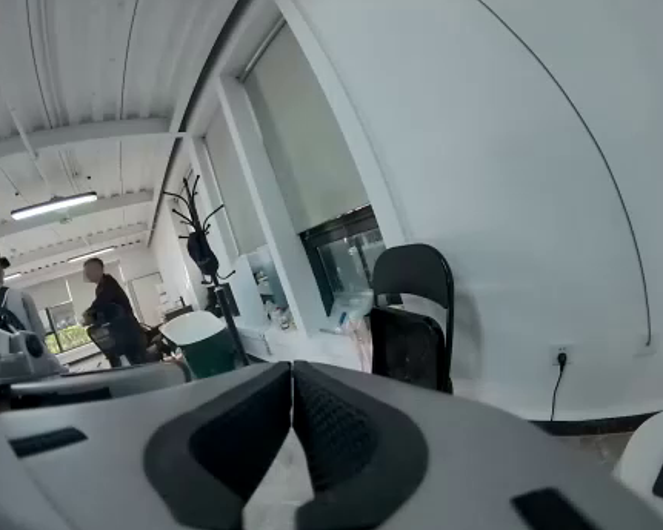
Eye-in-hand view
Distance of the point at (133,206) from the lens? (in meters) 3.070 meters.
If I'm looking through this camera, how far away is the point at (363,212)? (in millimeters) 1341 millimeters.
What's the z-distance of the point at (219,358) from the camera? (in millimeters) 2172 millimeters.
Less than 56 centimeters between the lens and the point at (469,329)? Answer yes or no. No.
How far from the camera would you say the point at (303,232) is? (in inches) 66.2 inches.
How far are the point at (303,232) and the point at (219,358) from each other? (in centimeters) 164.3 centimeters.
